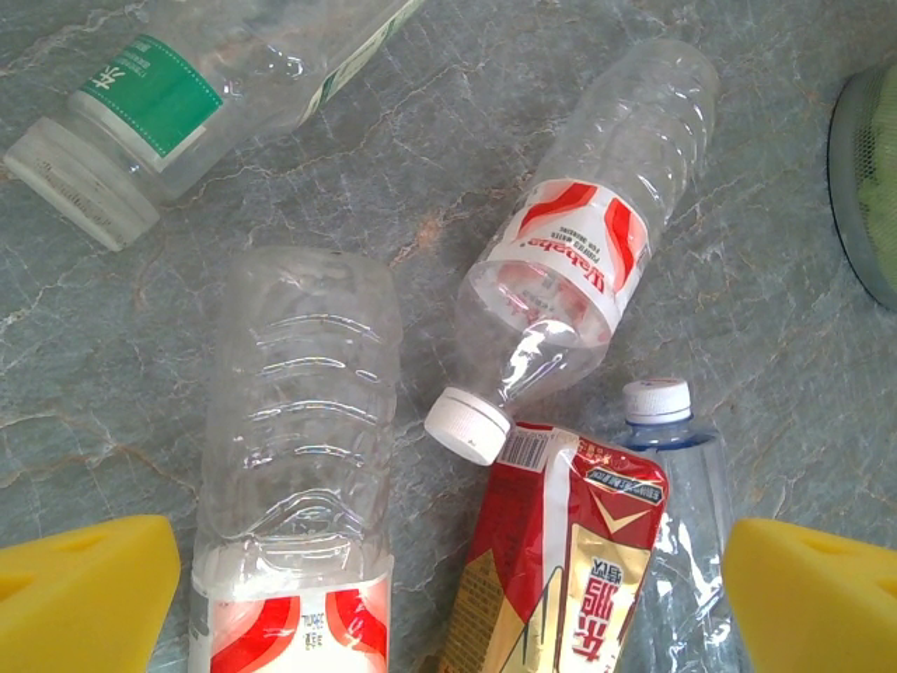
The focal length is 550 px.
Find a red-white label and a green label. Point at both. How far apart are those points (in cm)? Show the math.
Red-white label: at (575, 227), depth ≈ 22.1 cm
Green label: at (150, 87), depth ≈ 16.3 cm
Difference across the image ≈ 14.4 cm
Depth difference = 22.1 - 16.3 = 5.8 cm
Distance = sqrt(difference across the image^2 + depth difference^2) = sqrt(14.4^2 + 5.8^2) = 15.5 cm
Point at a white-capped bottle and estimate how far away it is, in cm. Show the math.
Location: (547, 293)
Edge pixels: (510, 217), (638, 281)
Size in the image = sqrt((638 - 510)^2 + (281 - 217)^2) = 143 px
True size ≈ 6.1 cm
Distance = focal length * true size / size in the image = 550 * 6.1 / 143 = 23.5 cm
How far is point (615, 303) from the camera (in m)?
0.23
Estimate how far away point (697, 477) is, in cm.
26.3
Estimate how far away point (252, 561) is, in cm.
16.2
